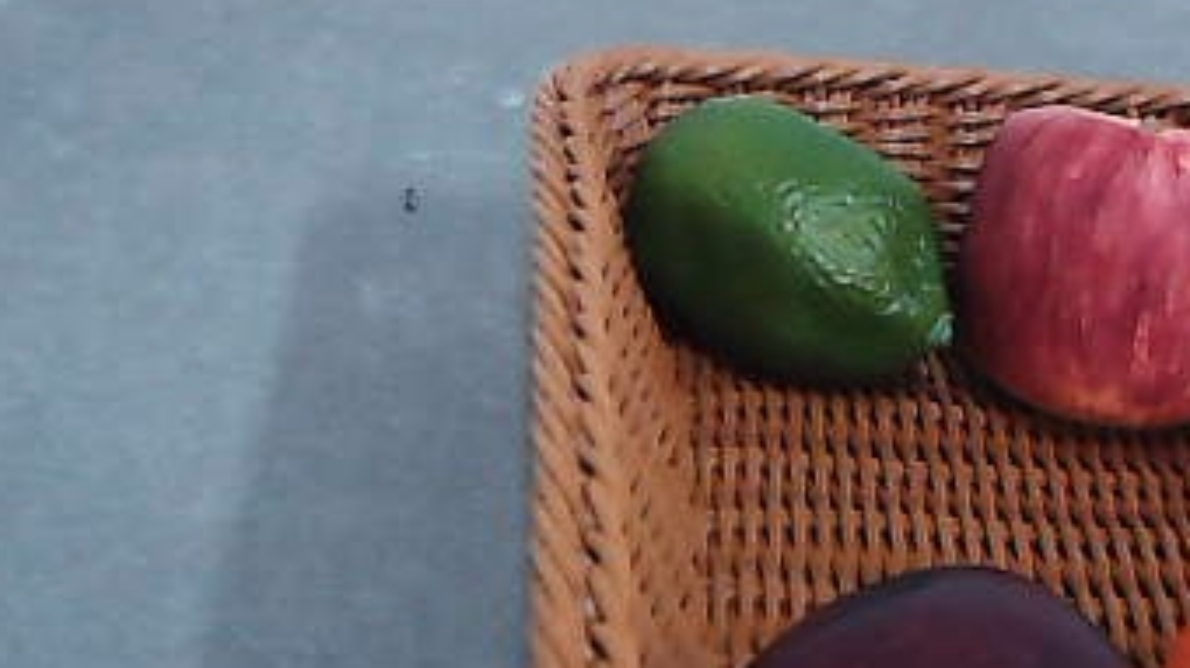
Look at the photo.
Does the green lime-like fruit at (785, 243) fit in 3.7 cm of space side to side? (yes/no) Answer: No.
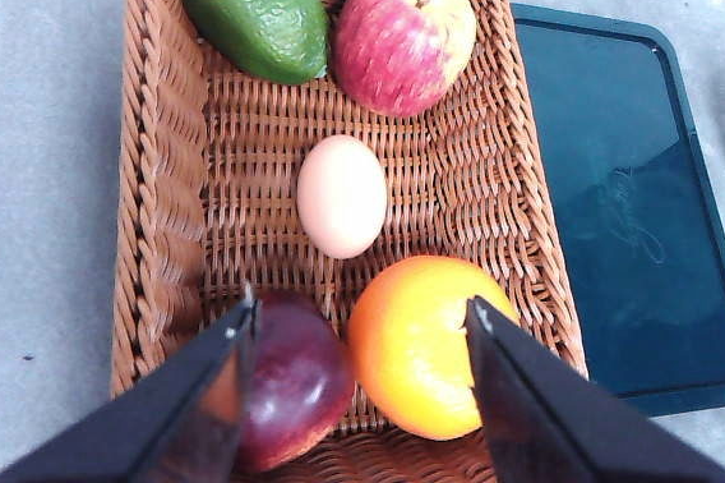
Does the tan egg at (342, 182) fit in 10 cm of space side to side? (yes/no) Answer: Yes.
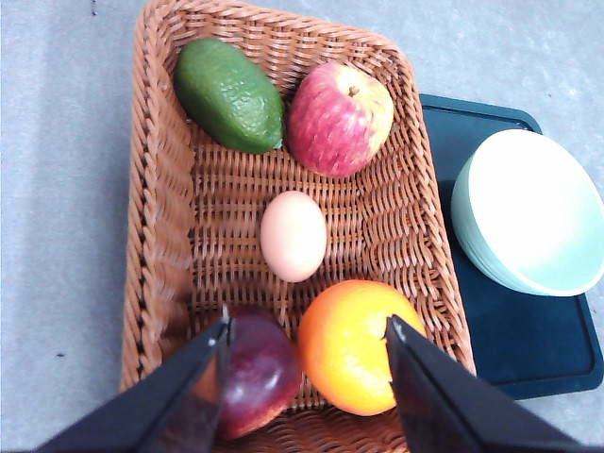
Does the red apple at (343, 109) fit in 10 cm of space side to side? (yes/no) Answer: Yes.
